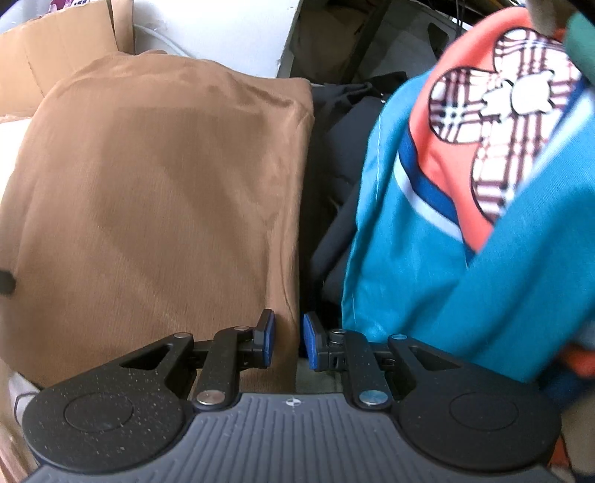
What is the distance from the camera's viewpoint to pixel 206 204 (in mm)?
173

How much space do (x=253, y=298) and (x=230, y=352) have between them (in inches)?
3.26

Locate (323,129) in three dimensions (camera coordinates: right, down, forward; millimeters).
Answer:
(29, -132, 281)

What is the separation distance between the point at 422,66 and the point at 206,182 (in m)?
0.436

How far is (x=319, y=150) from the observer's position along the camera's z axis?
10.51 inches

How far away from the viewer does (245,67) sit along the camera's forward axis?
29.9cm

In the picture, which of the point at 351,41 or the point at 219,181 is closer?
the point at 219,181

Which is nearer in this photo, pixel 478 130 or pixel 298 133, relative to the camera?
pixel 478 130

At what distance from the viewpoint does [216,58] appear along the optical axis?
285 millimetres

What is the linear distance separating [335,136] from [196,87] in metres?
0.148

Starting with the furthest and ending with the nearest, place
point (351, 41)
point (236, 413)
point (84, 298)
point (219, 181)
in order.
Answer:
point (351, 41) → point (219, 181) → point (84, 298) → point (236, 413)

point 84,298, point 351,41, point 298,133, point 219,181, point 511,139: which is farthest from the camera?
point 351,41

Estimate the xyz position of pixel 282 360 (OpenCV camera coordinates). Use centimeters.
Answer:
(-0.7, 6.0, 14.4)

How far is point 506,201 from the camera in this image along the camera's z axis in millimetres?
83

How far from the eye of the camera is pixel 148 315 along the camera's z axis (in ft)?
0.442

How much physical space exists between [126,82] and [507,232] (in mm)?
296

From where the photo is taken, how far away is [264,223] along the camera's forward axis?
0.613ft

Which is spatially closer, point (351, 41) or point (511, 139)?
point (511, 139)

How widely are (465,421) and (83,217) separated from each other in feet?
0.651

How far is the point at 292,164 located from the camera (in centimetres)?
20.5

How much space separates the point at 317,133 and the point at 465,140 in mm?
195

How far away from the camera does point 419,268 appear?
136 mm

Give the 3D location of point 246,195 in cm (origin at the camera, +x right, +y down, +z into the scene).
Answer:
(-3.5, -3.9, 19.1)
